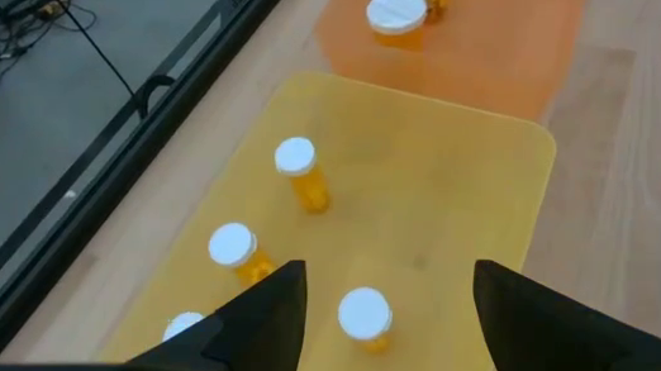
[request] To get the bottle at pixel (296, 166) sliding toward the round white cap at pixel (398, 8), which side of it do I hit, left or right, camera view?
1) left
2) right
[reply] 1) left
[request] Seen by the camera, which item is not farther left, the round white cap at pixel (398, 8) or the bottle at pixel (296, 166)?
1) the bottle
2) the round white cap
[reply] 2) the round white cap
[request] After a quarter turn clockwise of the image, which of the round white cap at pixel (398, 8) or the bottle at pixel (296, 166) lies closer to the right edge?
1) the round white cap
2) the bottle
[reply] 1) the round white cap
